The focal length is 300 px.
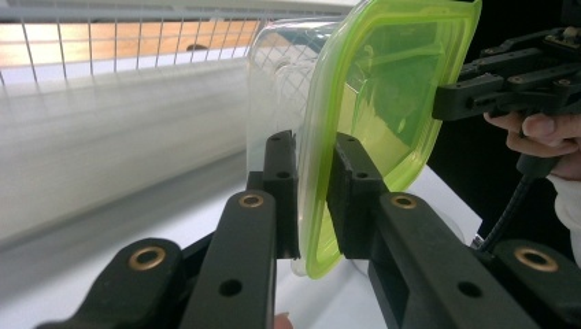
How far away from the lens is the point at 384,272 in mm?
78

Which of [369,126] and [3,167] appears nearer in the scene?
[369,126]

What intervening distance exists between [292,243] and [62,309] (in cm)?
23.1

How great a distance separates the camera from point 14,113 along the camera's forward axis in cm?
27.3

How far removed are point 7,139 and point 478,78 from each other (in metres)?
0.374

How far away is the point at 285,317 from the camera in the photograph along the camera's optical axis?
283 mm

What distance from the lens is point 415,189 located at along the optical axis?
0.507 metres

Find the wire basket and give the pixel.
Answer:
[137,41]

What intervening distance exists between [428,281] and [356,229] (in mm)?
35

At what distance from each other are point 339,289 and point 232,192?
0.163 m

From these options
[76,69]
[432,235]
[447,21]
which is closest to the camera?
[432,235]

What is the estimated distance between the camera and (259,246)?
0.061 m

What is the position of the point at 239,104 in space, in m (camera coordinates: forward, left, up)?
(0.418, 0.072, 0.084)

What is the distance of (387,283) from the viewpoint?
7.6 centimetres

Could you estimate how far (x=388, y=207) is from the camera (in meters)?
0.075

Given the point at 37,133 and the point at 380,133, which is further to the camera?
the point at 37,133

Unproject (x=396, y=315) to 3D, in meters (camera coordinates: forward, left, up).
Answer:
(0.069, -0.025, -0.035)

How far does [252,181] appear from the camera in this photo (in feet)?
0.297
